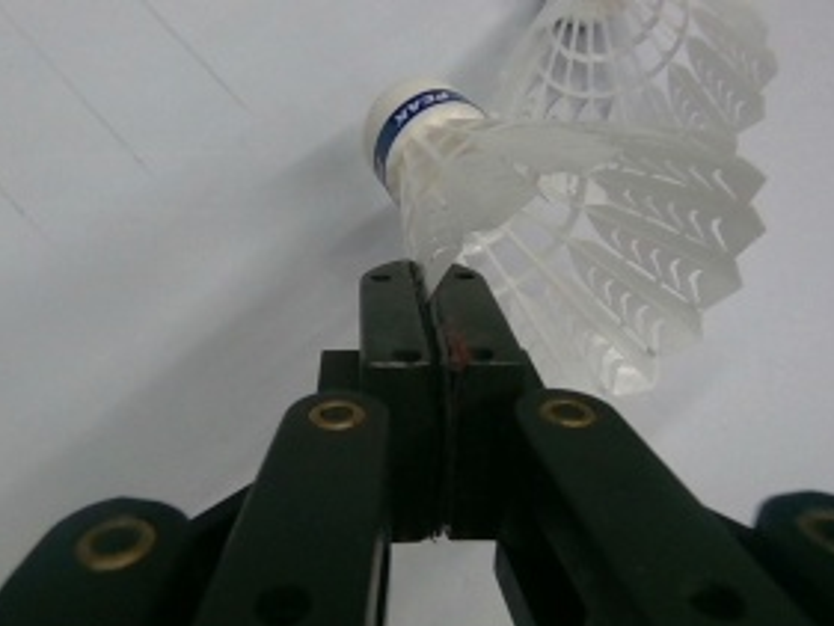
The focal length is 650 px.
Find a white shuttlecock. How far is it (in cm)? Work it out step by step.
Position in the image: (624, 265)
Edge pixels: (402, 214), (737, 282)
Span in the image = √((737 − 402)² + (282 − 214)²) = 342 px
Actual span ≈ 7.0 cm
Depth = focal length × actual span / span in the image = 650 × 7.0 / 342 = 13.3 cm
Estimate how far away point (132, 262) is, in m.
0.156
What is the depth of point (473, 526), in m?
0.090
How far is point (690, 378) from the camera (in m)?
0.172
